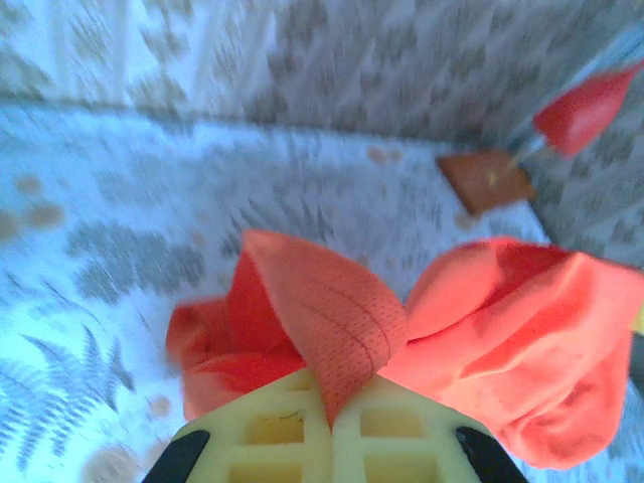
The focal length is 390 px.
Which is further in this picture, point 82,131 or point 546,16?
point 546,16

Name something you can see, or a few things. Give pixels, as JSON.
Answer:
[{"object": "t-shirt", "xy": [332, 312]}]

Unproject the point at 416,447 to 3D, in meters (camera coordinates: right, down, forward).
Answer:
(0.014, 0.031, 0.059)

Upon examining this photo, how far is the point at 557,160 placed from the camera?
0.776m

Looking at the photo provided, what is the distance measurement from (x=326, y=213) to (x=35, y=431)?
371 millimetres

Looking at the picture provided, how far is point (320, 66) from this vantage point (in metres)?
0.514

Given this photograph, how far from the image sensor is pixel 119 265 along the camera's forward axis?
0.381m

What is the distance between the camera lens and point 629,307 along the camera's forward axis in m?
0.245

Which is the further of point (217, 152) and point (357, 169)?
point (357, 169)

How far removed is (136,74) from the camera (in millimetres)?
443

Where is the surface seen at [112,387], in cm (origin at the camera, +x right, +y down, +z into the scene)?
(-18.1, 12.3, 32.9)

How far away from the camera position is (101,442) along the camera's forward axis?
1.010 ft

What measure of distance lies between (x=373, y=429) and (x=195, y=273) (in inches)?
14.49

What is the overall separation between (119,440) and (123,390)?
38 millimetres

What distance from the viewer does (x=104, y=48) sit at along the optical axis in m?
0.407

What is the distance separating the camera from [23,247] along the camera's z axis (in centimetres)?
35.2

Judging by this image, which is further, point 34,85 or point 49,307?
point 34,85
